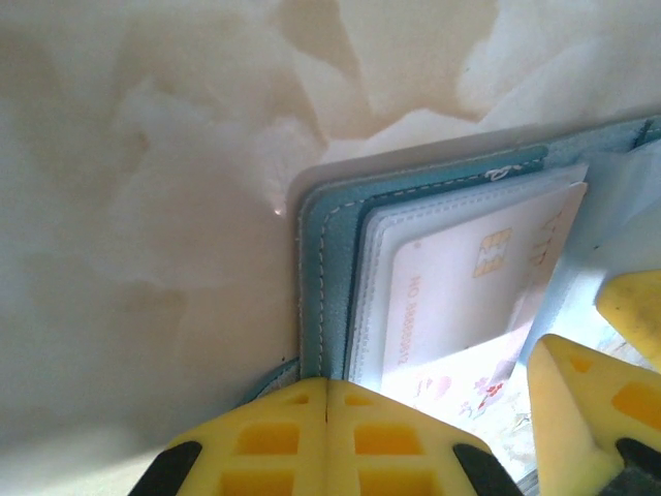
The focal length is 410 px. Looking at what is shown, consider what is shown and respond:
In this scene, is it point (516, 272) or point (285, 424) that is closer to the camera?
point (285, 424)

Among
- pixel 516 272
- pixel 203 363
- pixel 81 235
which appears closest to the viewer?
pixel 81 235

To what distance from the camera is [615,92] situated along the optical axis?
3.83 inches

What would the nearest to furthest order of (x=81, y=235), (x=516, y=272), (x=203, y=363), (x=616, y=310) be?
(x=81, y=235) < (x=203, y=363) < (x=516, y=272) < (x=616, y=310)

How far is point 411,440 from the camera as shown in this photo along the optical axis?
0.227ft

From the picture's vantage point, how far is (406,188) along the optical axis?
7.3cm

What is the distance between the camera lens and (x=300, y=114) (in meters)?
0.060

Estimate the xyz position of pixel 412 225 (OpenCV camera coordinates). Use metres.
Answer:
(0.016, -0.005, 0.073)

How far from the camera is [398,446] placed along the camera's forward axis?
0.237ft

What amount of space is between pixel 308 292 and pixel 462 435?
36 millimetres

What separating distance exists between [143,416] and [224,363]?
18mm

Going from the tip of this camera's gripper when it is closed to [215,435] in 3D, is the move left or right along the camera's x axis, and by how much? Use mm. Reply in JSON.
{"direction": "left", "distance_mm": 19}

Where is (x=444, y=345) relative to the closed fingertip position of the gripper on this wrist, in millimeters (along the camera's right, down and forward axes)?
(29, -11, 7)

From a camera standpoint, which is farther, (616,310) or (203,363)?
(616,310)

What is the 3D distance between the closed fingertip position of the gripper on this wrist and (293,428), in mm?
24

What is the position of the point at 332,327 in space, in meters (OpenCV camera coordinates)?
(0.002, 0.015, 0.082)

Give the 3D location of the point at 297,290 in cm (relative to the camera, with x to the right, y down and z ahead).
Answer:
(-0.5, 0.8, 7.9)

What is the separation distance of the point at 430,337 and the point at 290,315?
3.5cm

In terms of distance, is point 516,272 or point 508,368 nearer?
point 516,272

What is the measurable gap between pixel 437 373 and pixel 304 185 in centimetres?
6.8

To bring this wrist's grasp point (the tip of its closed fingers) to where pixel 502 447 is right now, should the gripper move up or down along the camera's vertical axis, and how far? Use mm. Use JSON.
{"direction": "down", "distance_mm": 72}

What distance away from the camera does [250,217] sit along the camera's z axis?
65 mm

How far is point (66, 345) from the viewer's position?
61 mm

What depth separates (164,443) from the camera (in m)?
0.083

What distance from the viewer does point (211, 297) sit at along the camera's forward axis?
70mm

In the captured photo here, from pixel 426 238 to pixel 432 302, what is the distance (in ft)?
0.060

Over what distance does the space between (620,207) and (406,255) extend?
71 millimetres
